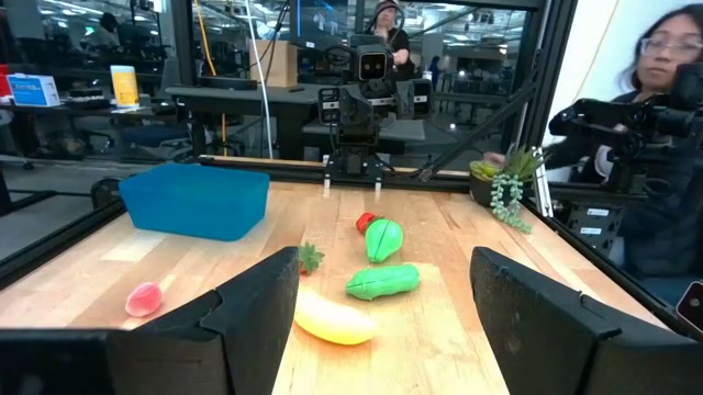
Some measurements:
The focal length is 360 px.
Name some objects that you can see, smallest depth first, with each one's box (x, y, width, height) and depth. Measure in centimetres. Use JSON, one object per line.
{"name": "yellow toy banana", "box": [294, 289, 83, 56], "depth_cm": 31.9}
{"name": "green toy pepper", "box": [346, 264, 74, 37], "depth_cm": 38.5}
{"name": "green toy pepper", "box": [365, 218, 38, 45], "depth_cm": 46.3}
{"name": "blue plastic bin", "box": [119, 165, 151, 76], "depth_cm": 47.5}
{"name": "red toy strawberry", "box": [356, 213, 21, 22], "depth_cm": 54.2}
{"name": "potted succulent plant", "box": [470, 147, 76, 87], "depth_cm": 64.9}
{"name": "brown cardboard box", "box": [249, 40, 49, 48], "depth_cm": 124.4}
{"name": "blue white box", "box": [8, 74, 54, 32], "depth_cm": 174.0}
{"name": "yellow white canister", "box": [111, 66, 29, 42], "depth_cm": 186.3}

